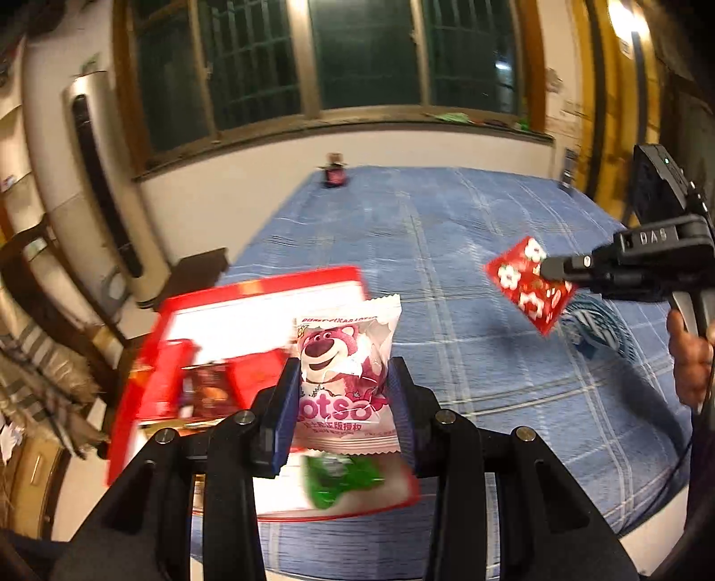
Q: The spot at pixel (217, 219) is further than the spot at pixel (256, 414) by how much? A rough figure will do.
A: Compared with the spot at pixel (256, 414), the spot at pixel (217, 219) is farther from the lens by 62 inches.
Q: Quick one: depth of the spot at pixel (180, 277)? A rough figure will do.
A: The distance from the camera to the spot at pixel (180, 277) is 38 inches.
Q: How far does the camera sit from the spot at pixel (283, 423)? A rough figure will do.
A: From the lens, the spot at pixel (283, 423) is about 3 inches away.
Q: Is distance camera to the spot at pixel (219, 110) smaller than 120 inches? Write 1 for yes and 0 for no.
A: 1
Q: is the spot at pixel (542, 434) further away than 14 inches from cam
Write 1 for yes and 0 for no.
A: 0
